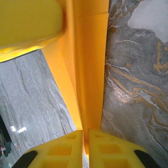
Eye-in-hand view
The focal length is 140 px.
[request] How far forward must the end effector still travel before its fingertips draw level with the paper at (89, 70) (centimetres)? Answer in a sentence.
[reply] In the gripper's forward direction, the gap from the tips to the paper at (89, 70) measures 0.9 centimetres.
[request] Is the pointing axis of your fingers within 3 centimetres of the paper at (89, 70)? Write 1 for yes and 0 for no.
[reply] 0
